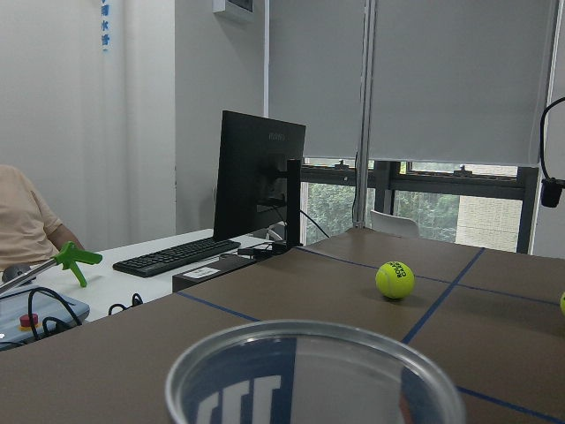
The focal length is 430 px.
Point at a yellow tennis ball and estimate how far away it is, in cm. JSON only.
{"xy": [395, 277], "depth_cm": 77.6}
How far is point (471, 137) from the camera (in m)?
2.465
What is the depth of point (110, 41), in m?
2.620
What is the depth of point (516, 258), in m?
1.113
